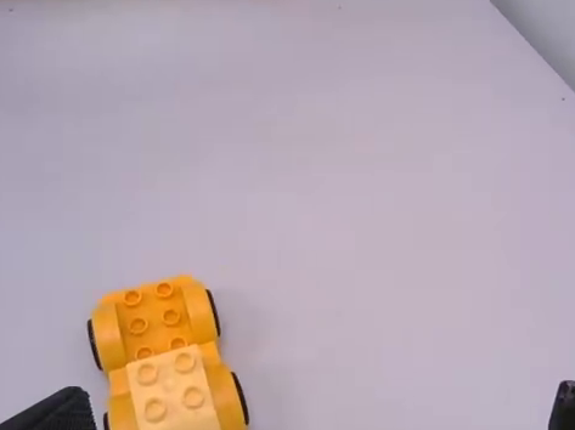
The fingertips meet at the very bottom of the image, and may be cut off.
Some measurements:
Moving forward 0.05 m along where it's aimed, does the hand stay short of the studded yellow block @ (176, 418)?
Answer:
yes
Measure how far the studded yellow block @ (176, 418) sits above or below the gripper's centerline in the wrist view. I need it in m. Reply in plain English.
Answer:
In the end effector frame, the vertical misalignment between the approach axis and the studded yellow block @ (176, 418) is 0.084 m down.
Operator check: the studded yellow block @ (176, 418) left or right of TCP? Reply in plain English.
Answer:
The lateral correction needed for the studded yellow block @ (176, 418) is to the left.
